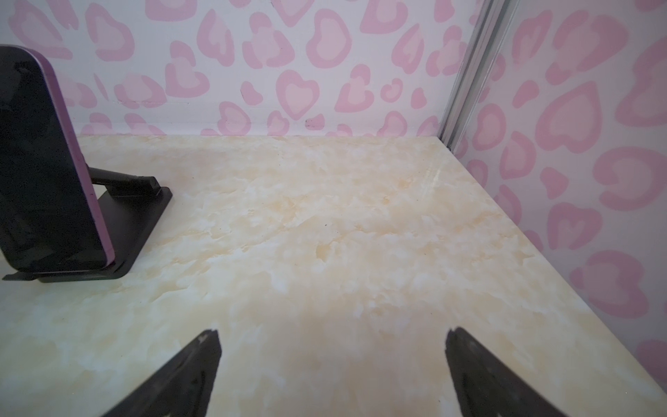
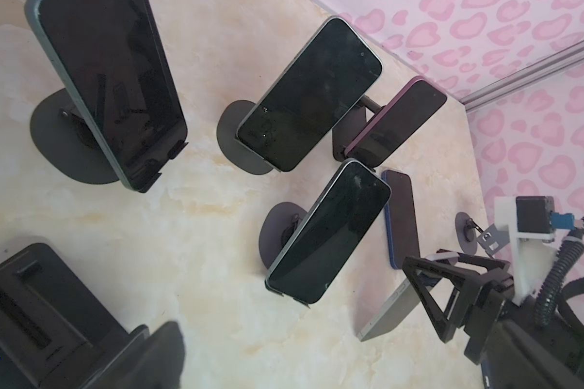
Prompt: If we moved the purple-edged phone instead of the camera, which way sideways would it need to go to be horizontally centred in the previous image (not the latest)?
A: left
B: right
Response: B

